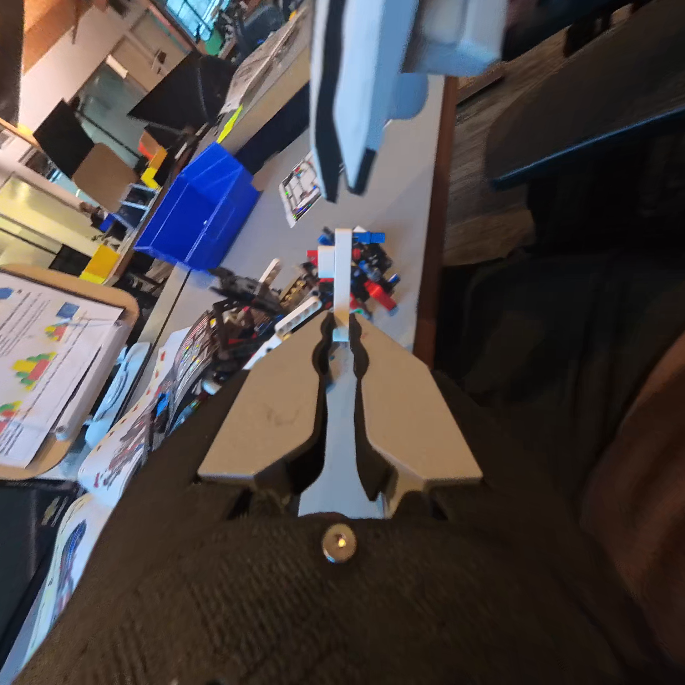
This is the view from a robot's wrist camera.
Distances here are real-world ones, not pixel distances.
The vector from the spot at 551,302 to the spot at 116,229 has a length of 6.05 meters.
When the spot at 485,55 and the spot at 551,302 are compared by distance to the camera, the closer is the spot at 485,55.
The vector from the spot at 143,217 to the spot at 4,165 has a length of 5.72 meters.
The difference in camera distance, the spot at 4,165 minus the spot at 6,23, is 1.34 meters.
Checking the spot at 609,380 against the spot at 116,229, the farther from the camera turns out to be the spot at 116,229.
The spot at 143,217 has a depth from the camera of 1.75 meters.
